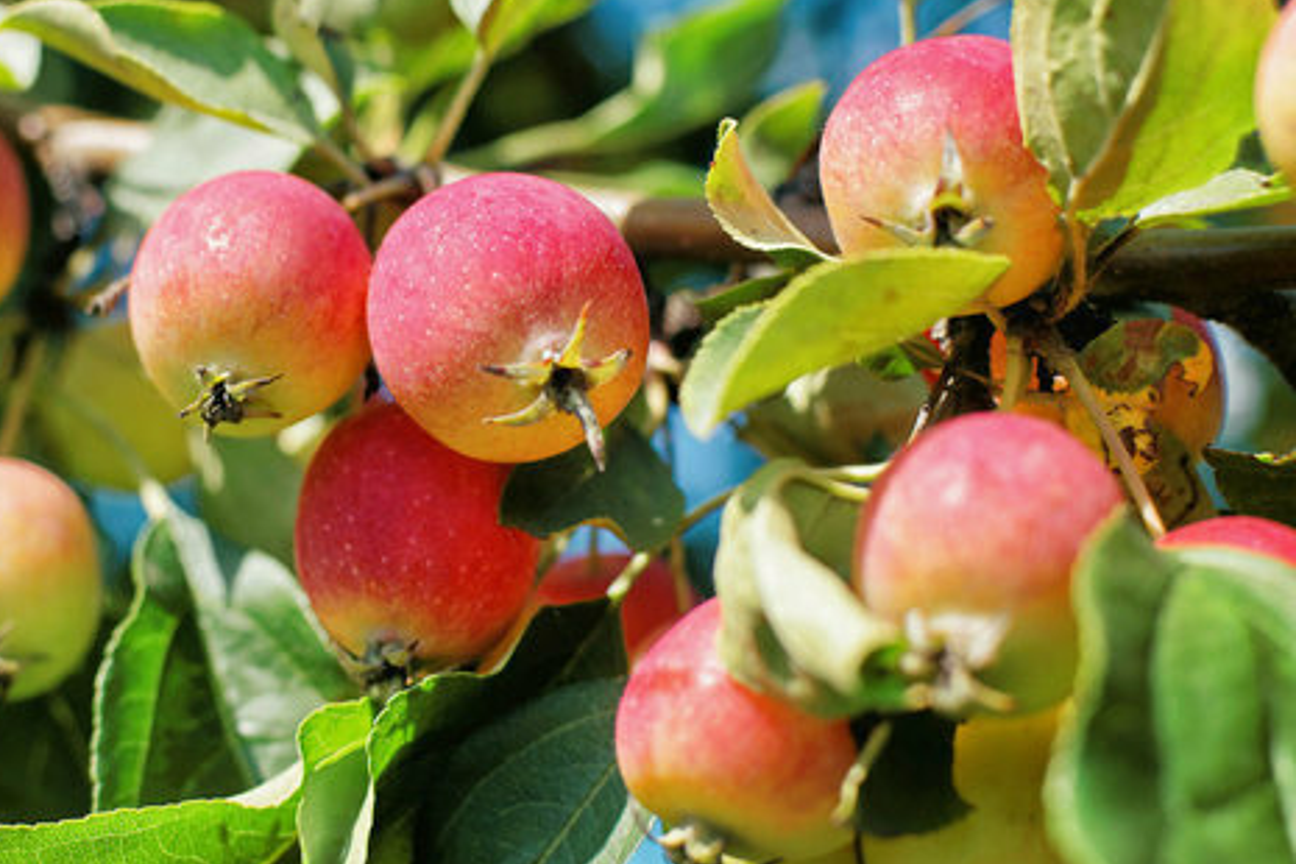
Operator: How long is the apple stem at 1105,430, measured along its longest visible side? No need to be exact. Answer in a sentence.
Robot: It comes to about 34 mm.
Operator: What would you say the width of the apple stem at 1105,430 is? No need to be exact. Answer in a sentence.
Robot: That'd be about 2 mm.
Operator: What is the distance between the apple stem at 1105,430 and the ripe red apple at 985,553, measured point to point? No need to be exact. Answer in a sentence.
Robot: My estimate is 48 mm.
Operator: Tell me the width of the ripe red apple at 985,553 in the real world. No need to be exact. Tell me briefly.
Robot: Probably around 37 mm.
